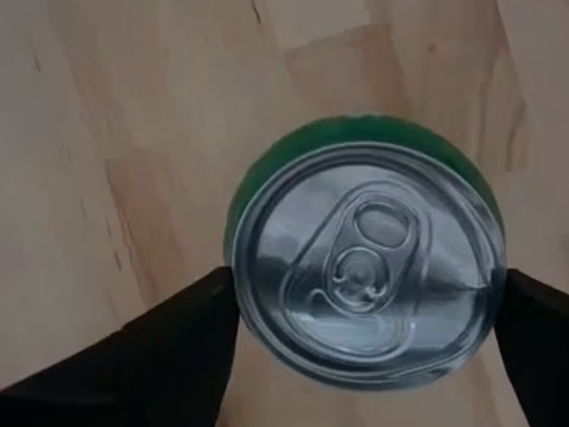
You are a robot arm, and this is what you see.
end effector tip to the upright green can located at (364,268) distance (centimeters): 1.3
